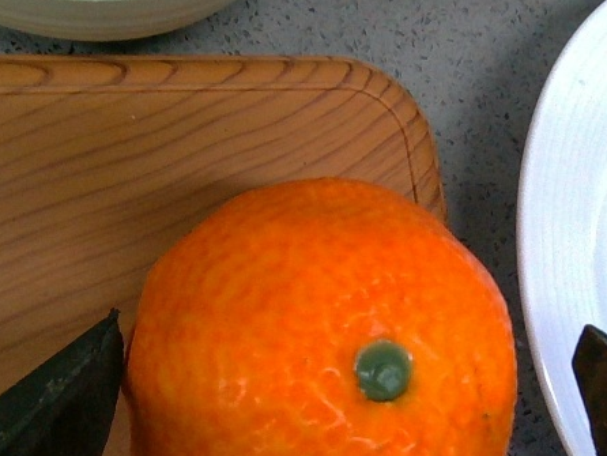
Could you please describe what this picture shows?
A bright orange fruit with a green stem spot sits on a brown wood-patterned tray on a speckled grey surface, with parts of pale dishes nearby and dark gripper fingers at the edges.
Please compare the spot at pixel (21, 274) and the round bright orange fruit at (324, 370) and say which is nearer to the camera.
round bright orange fruit at (324, 370)
What distance separates the spot at pixel (489, 117) from the camera? (Unit: centimetres) No need to be exact. Number only.
19
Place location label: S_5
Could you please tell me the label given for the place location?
The place location label is S_5.
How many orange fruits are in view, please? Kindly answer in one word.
One
Need the closer of the spot at pixel (198, 290) and the spot at pixel (214, 86) to the camera.
spot at pixel (198, 290)
Which one is deeper in the image, the spot at pixel (270, 432) or the spot at pixel (116, 161)?
spot at pixel (116, 161)
